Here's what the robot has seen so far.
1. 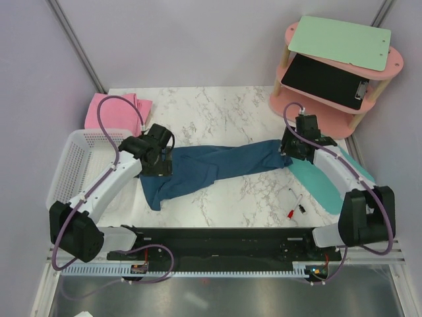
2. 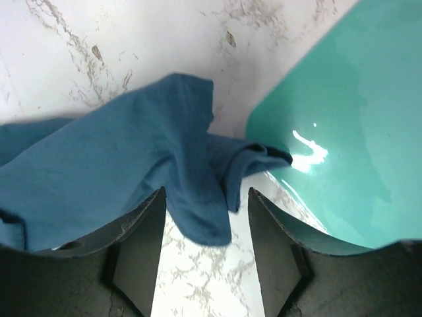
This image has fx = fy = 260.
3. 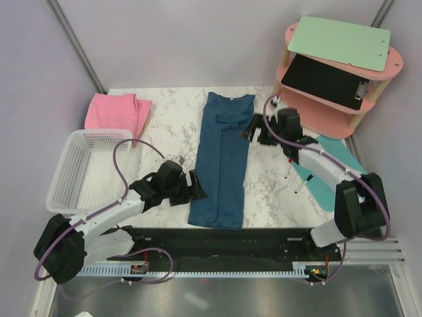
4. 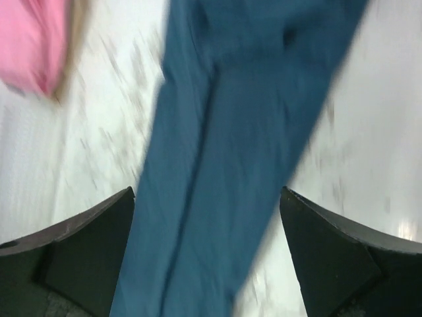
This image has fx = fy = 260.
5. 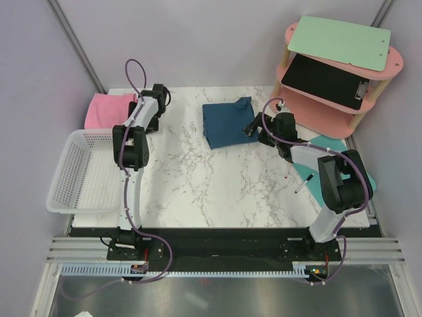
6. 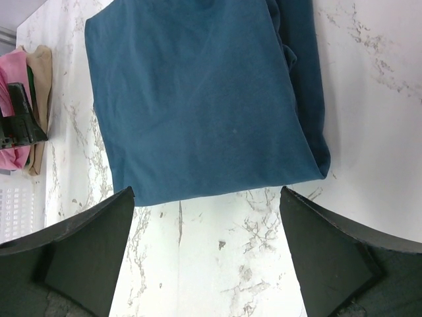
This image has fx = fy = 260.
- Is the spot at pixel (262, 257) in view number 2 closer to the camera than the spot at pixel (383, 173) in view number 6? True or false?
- true
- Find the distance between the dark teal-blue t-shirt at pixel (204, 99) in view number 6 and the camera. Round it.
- 8 inches
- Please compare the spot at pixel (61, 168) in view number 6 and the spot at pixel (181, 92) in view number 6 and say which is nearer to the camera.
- the spot at pixel (181, 92) in view number 6
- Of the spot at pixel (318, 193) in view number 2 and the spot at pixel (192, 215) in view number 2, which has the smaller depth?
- the spot at pixel (192, 215) in view number 2
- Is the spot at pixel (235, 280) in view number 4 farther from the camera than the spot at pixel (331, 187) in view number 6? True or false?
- true
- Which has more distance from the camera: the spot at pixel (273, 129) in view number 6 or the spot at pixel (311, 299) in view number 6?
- the spot at pixel (273, 129) in view number 6
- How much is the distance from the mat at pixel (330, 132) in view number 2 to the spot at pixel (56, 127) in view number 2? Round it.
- 10 inches
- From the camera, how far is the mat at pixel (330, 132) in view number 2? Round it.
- 8 inches
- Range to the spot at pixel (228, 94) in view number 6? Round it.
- 7 inches
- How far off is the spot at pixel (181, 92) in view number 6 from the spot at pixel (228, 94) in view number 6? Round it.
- 2 inches
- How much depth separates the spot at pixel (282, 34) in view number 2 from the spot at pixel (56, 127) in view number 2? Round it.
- 2 inches
